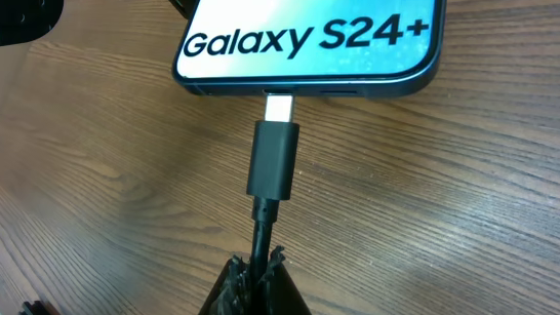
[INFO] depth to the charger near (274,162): 8.9 centimeters.
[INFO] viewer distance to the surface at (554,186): 22.7 centimeters.
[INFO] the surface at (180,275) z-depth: 34.5 centimeters.
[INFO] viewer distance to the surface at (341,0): 8.7 centimeters.
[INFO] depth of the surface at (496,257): 23.1 centimeters.
